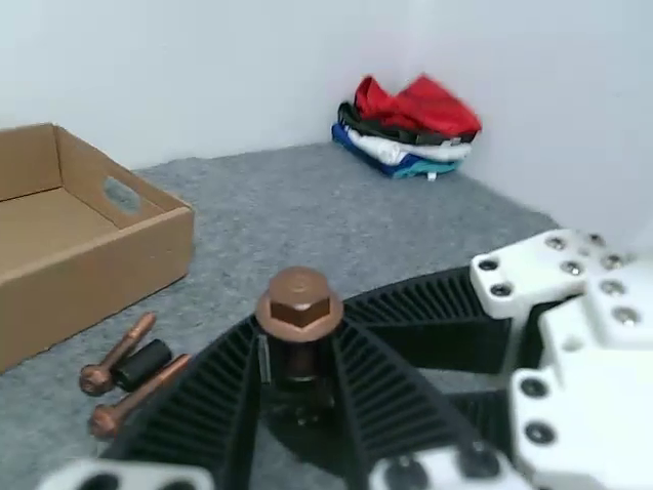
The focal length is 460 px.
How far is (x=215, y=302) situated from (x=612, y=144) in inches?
20.68

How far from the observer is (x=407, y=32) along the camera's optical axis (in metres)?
0.732

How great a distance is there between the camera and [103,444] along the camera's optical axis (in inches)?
10.26

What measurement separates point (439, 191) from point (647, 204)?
0.253 meters

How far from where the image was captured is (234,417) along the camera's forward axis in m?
0.091

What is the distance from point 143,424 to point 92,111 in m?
0.460

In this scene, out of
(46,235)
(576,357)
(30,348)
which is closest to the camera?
(576,357)

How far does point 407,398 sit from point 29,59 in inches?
18.05

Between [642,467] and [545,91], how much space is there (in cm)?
63.2

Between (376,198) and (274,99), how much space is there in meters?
0.190

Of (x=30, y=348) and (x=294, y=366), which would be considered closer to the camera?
(x=294, y=366)

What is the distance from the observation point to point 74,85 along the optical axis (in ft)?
1.445

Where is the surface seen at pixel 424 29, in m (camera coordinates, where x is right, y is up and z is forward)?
(0.151, 0.331, 0.713)

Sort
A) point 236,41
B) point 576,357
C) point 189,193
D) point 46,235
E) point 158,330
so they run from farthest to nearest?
1. point 236,41
2. point 189,193
3. point 46,235
4. point 158,330
5. point 576,357

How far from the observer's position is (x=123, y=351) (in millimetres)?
301

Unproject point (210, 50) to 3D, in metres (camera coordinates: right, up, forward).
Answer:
(-0.129, 0.217, 0.519)

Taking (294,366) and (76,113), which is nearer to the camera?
(294,366)

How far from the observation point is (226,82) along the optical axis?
1.816 ft

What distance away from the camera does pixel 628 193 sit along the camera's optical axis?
0.588 metres

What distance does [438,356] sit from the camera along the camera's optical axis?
0.461 feet

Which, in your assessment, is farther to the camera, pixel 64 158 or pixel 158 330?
pixel 64 158

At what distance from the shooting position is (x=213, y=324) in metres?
0.353

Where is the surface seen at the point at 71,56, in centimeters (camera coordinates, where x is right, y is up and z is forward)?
(-23.5, 17.3, 42.6)
